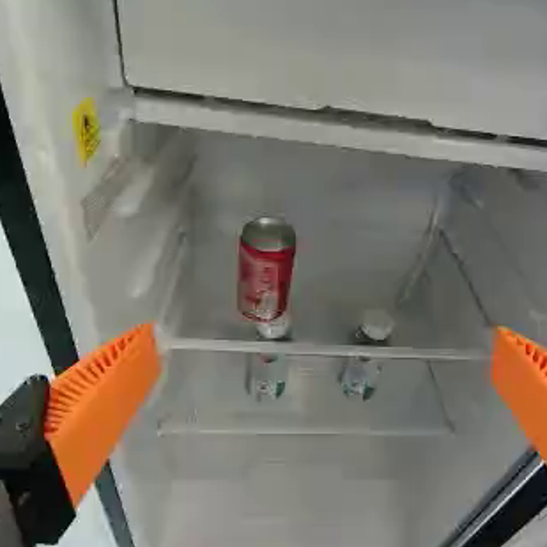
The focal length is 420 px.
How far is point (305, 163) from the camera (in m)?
0.609
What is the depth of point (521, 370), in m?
0.160
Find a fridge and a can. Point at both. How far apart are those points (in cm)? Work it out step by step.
Fridge: at (544, 92), depth ≈ 29.8 cm
Can: at (268, 243), depth ≈ 41.8 cm
Difference across the image ≈ 23.9 cm
Depth difference = 41.8 − 29.8 = 12.0 cm
Straight-line distance = √(difference across the image² + depth difference²) = √(23.9² + 12.0²) = 26.7 cm
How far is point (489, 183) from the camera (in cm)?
54.9
